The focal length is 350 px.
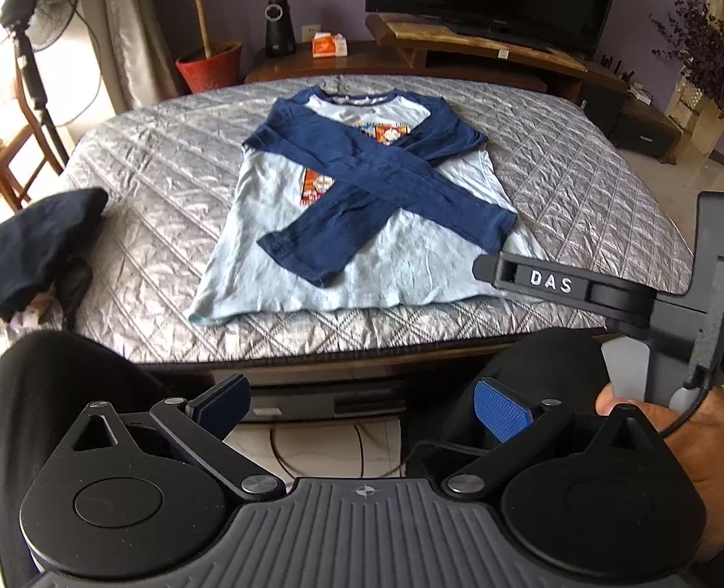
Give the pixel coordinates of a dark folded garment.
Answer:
[33, 248]

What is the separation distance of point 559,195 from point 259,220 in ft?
1.516

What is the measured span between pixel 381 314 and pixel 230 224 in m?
0.227

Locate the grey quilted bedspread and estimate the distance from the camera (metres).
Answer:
[577,173], 0.534 metres

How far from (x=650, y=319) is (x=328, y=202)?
0.388 metres

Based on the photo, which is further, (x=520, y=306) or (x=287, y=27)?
(x=287, y=27)

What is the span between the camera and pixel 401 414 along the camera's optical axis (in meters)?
0.572

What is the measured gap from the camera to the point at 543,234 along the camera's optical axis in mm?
436

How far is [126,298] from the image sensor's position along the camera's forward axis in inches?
14.38

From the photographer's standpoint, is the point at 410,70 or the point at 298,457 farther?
the point at 410,70

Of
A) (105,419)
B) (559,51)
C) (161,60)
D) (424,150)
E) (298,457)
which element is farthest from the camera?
(559,51)

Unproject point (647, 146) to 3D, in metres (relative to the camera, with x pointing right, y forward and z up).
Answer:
(1.564, 1.312, 0.819)

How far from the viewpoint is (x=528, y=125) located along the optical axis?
2.030ft

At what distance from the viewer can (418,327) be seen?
35.6 centimetres

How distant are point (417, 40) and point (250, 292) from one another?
1.098 metres

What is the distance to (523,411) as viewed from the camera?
93 mm

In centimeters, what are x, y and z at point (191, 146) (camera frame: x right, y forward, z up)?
(-30.8, 54.1, 26.8)

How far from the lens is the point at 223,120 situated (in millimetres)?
591

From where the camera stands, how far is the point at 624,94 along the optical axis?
107.8 centimetres
